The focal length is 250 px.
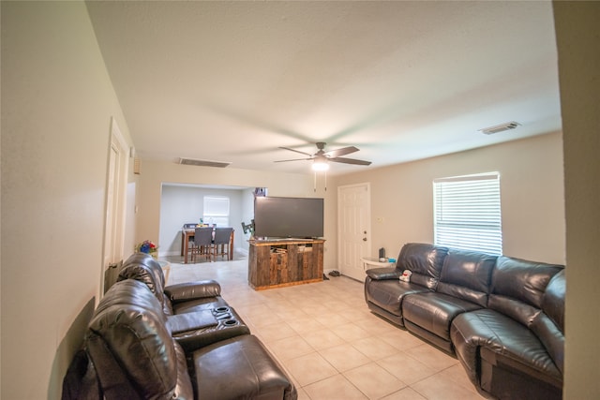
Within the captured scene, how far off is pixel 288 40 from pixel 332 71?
0.39m

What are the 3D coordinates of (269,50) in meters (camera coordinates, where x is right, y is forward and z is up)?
(-0.17, 1.43, 0.85)

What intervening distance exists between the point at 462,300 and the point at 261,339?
93.6 inches

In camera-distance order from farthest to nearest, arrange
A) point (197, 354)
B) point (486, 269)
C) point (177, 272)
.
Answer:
1. point (177, 272)
2. point (486, 269)
3. point (197, 354)

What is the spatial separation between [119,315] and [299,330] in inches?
97.0

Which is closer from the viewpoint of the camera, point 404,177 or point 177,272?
point 404,177

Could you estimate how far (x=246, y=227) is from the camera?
6.45m

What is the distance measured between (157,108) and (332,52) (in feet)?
5.44

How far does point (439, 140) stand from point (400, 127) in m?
0.77

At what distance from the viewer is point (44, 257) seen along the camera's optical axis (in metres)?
0.87

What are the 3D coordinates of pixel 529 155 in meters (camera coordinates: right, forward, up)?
(2.71, 2.97, 0.52)

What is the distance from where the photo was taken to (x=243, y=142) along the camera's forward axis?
3246 millimetres

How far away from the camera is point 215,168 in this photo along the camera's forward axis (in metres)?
4.94

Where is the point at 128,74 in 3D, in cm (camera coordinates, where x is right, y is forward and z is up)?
(-115, 168, 84)

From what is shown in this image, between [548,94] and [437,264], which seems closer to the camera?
[548,94]

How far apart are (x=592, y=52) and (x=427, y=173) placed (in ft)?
12.8

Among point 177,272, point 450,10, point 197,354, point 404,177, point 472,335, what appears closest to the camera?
point 450,10

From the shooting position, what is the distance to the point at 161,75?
5.60 ft

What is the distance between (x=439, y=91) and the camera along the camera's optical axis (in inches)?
73.9

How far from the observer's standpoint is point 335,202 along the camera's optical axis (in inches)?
245

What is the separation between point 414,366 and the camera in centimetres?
238

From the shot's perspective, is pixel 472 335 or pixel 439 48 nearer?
pixel 439 48

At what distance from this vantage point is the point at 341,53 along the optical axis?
1.45 meters
